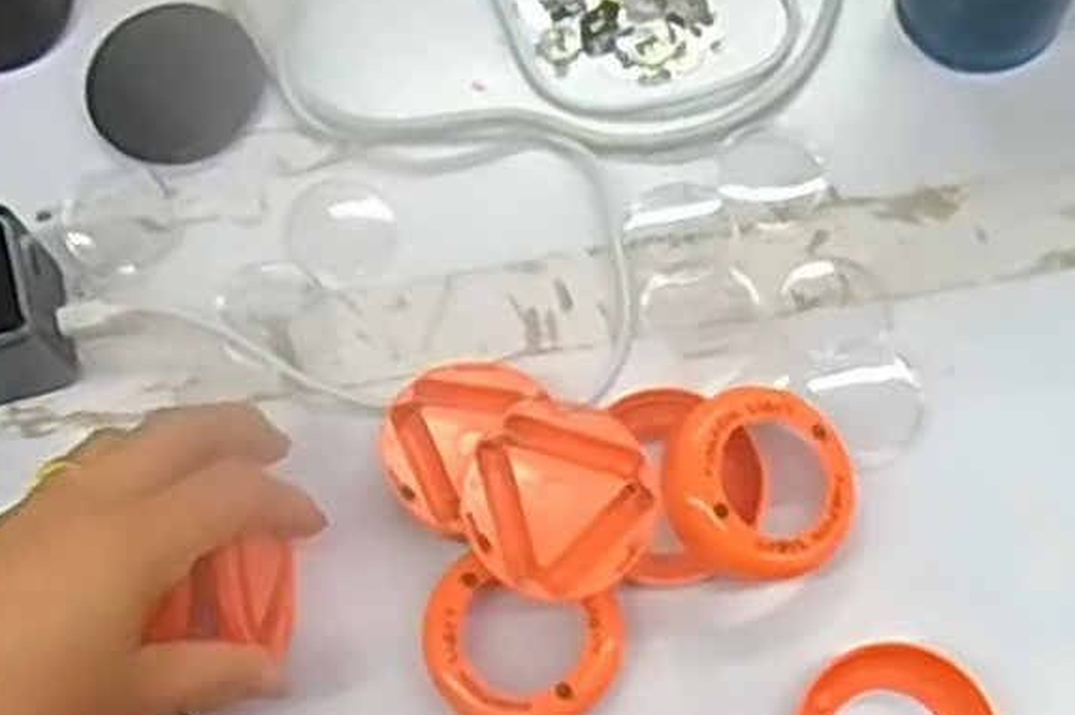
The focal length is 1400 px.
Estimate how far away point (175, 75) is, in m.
0.532
